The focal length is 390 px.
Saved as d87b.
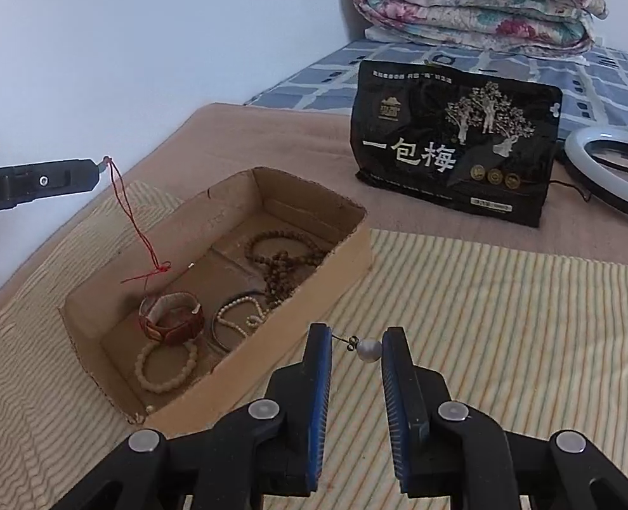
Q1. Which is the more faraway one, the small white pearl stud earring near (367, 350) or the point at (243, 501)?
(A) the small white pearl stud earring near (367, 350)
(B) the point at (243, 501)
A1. (A)

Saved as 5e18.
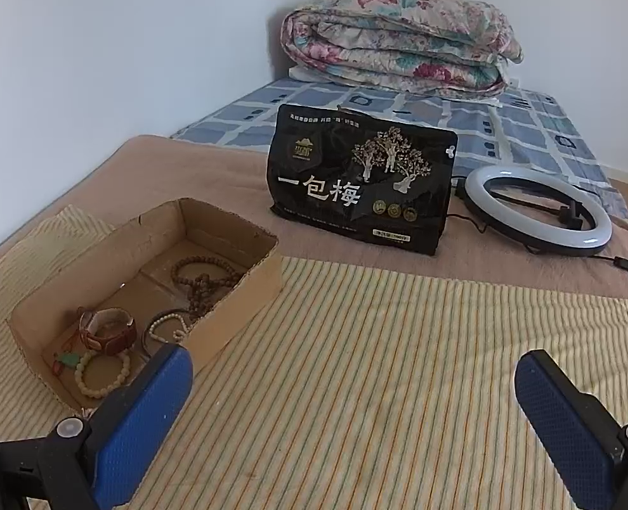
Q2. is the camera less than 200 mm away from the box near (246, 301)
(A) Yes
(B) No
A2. (B)

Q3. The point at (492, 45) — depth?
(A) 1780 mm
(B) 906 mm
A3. (B)

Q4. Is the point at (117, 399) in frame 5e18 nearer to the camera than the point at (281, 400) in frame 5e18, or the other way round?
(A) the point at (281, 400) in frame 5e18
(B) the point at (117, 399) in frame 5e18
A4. (B)

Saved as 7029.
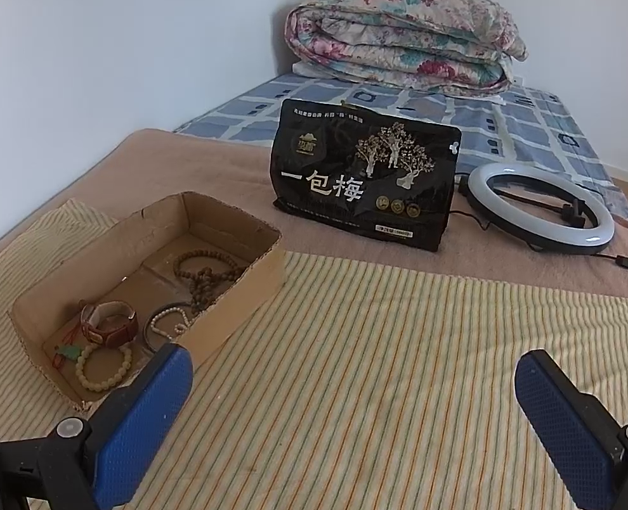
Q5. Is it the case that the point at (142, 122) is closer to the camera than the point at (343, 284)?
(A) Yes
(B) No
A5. (B)

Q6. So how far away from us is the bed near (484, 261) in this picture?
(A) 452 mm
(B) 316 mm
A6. (A)

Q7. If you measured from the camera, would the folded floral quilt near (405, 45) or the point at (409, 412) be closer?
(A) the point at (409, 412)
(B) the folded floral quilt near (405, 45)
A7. (A)

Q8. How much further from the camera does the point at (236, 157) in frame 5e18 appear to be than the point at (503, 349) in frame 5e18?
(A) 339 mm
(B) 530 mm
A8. (A)

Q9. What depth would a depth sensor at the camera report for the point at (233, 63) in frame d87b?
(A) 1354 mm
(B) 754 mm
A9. (B)

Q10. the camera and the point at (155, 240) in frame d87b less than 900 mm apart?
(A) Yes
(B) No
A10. (A)

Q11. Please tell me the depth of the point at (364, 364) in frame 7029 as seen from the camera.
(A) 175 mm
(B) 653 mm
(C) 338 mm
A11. (C)

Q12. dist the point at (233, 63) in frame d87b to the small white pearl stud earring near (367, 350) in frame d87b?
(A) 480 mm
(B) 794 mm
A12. (B)

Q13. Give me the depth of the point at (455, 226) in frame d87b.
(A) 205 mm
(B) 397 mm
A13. (B)

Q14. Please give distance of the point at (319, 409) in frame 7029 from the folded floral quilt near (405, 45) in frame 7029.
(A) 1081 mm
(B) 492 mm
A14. (A)

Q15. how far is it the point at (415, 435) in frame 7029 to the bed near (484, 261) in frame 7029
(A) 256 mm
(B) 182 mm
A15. (A)

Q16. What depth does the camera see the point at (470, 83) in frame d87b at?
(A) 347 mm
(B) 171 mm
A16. (A)

